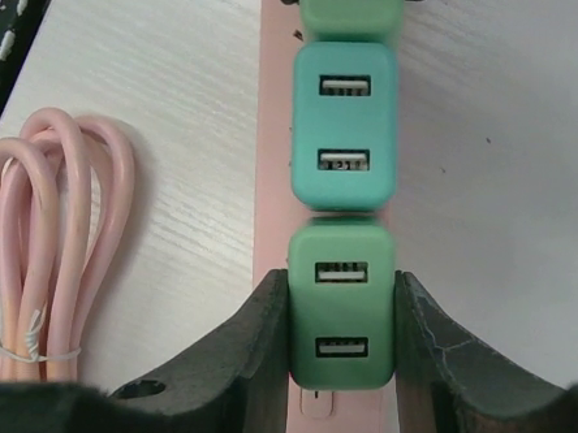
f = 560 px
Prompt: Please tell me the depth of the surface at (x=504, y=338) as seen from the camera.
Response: ~20.9 cm.

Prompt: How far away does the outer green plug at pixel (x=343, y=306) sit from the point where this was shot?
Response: ~13.1 cm.

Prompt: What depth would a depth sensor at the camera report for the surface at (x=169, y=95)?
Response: ~21.7 cm.

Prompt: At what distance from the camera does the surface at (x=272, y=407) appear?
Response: ~9.5 cm.

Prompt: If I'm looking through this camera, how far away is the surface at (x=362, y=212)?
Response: ~14.1 cm.

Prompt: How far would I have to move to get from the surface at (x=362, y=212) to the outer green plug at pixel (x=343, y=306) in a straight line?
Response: ~2.5 cm.

